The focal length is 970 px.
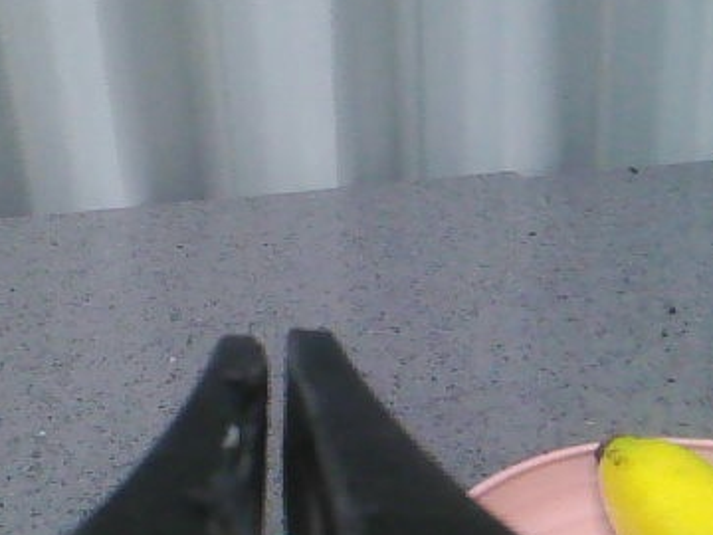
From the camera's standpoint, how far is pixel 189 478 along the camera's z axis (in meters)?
0.080

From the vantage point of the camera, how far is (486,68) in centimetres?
66.7

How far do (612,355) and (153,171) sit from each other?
0.337 metres

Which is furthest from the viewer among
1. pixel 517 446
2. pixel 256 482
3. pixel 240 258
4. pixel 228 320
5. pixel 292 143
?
pixel 292 143

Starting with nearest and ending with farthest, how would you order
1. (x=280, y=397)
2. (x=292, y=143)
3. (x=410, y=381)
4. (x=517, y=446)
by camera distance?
(x=280, y=397) < (x=517, y=446) < (x=410, y=381) < (x=292, y=143)

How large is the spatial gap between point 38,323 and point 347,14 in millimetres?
283

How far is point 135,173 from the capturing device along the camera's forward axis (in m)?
0.670

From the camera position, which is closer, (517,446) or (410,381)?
(517,446)

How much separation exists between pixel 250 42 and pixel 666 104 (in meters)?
0.292

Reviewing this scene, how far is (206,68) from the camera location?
641 mm

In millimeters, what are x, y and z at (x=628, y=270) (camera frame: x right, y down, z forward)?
(153, 1, 574)

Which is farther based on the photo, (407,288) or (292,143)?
(292,143)

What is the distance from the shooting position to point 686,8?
2.178 ft

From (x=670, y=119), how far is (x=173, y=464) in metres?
0.672

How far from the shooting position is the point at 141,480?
0.080 meters

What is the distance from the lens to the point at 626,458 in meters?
0.348

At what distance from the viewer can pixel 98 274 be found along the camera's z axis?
1.890 feet

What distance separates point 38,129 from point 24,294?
14.5 cm

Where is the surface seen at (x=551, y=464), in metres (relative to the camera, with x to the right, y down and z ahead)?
(0.070, 0.071, 0.375)

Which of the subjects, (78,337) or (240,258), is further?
(240,258)

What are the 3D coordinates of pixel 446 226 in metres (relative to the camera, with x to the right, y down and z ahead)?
(0.057, -0.026, 0.630)

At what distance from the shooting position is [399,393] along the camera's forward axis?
463mm

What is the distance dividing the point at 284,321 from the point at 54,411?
0.130 metres
